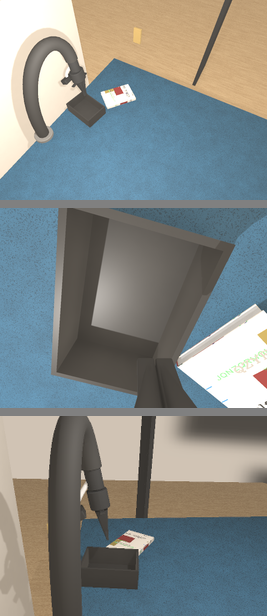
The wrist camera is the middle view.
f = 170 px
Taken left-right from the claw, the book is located 11.2 cm right.
